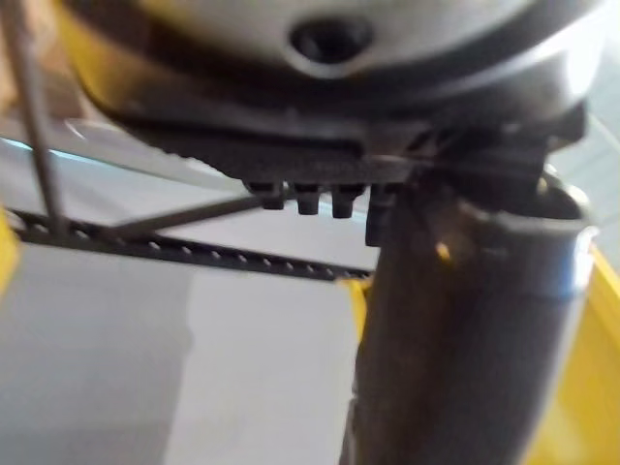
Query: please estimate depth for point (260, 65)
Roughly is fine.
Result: 0.04 meters
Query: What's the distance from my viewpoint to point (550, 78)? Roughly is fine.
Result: 0.04 meters
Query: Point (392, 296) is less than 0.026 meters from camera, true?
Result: no
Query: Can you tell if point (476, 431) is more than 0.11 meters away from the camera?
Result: no
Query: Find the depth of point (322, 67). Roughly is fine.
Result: 0.04 meters
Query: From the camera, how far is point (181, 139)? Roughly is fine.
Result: 0.05 meters
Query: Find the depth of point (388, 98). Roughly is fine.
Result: 0.04 meters
